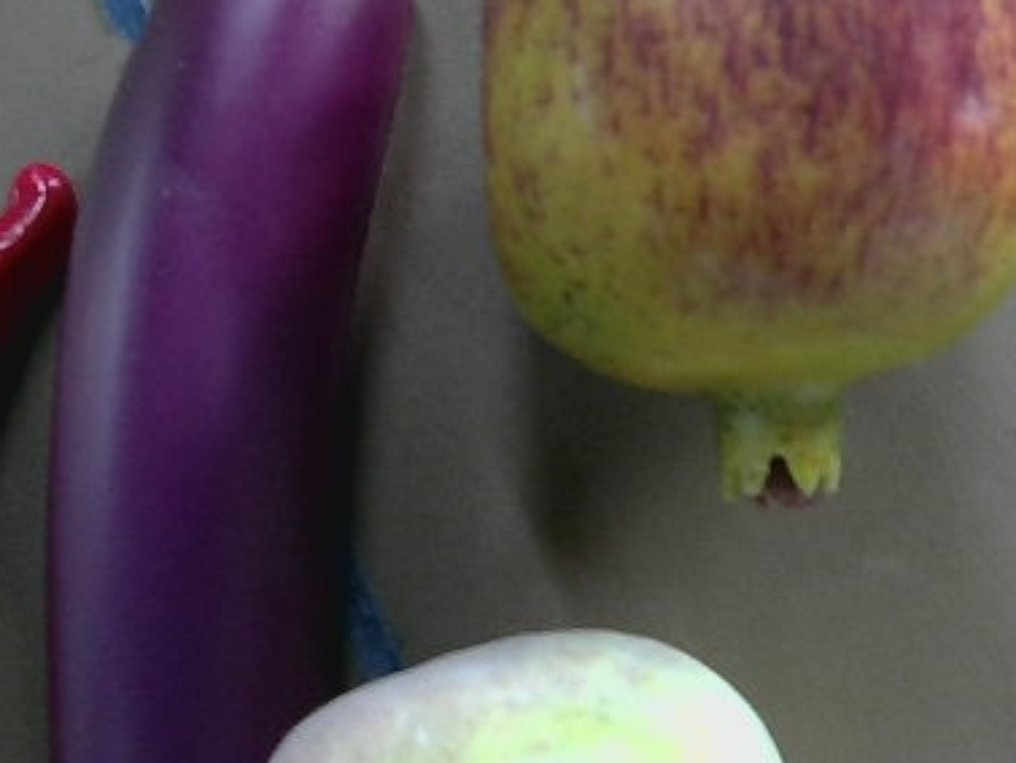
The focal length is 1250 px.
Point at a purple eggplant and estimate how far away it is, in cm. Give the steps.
Pixel: (227, 203)
Opposite edges: (61, 354), (343, 383)
Apparent size = sqrt((343 - 61)^2 + (383 - 354)^2) = 283 px
Actual size ≈ 4.1 cm
Distance from the camera = focal length * actual size / apparent size = 1250 * 4.1 / 283 = 18.1 cm
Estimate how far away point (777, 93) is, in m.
0.131
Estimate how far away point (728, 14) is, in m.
0.133
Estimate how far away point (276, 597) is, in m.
0.173
